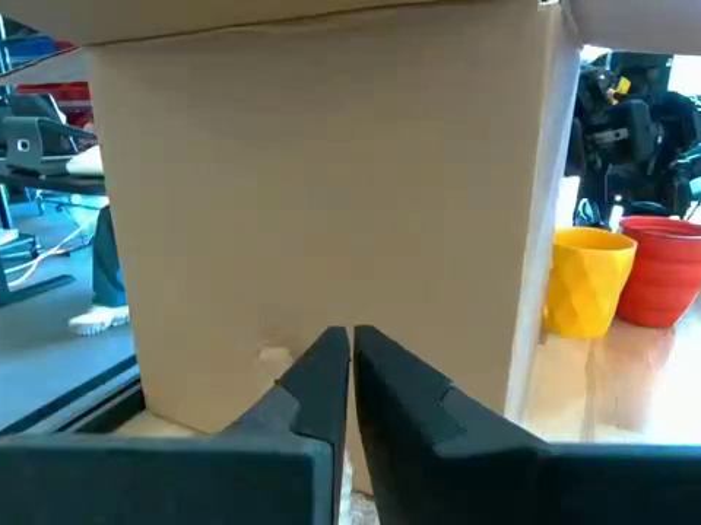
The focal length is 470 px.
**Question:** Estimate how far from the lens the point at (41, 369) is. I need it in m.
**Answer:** 1.644 m

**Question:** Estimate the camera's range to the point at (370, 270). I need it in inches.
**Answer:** 8.4 in

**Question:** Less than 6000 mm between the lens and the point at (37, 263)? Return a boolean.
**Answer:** True

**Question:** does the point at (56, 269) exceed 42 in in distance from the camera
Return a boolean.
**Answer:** True

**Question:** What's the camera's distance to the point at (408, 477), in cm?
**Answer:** 7.0 cm

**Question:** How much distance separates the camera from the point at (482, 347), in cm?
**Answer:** 20.3 cm

